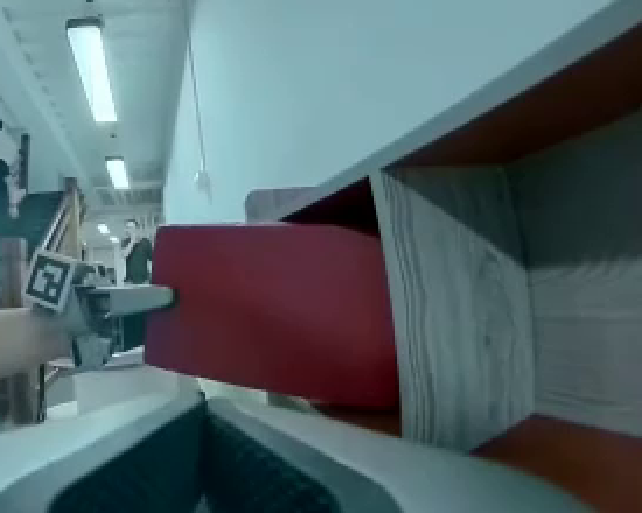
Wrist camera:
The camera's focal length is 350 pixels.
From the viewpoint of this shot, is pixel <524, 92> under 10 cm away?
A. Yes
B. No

B

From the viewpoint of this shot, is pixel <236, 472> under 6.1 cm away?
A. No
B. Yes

A

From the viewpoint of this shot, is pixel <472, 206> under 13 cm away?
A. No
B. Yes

A

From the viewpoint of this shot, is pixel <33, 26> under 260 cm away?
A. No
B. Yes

B

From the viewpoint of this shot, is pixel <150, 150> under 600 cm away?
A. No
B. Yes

B

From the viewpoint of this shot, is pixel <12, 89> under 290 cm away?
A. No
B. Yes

B

